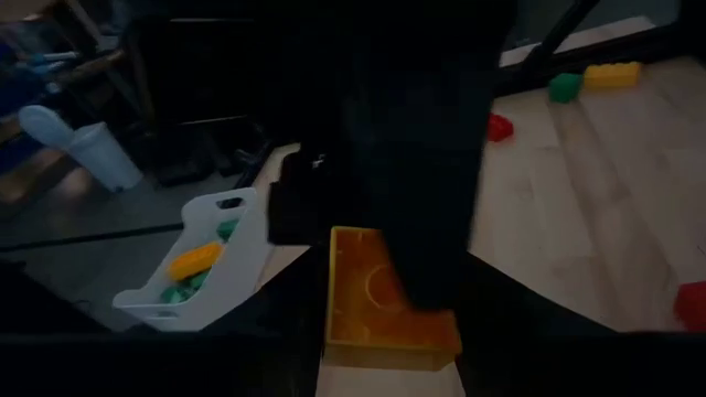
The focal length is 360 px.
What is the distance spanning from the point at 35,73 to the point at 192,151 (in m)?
1.79

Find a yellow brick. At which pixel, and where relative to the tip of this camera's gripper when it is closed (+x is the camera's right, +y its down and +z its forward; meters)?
(381,303), offset (-0.004, 0.005, -0.025)

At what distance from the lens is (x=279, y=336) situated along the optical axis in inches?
2.26

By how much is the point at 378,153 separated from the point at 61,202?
488.9cm

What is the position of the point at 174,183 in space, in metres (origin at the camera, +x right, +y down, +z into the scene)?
(-1.570, -0.157, 3.095)

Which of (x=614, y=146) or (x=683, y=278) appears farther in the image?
(x=614, y=146)

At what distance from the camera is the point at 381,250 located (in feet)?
0.30

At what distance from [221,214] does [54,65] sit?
3.85 meters

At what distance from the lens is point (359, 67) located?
8.5 cm

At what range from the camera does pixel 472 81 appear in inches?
3.49

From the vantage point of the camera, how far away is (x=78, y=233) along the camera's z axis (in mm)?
3065

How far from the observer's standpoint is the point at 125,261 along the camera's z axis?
242.2 centimetres

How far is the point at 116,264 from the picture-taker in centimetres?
244.4

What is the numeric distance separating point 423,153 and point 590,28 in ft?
2.60

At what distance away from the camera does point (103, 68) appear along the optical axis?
3.11m

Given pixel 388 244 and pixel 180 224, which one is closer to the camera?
pixel 388 244

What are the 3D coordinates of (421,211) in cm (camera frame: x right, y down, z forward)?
(1.4, 0.2, 7.7)

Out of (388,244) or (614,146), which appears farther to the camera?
(614,146)
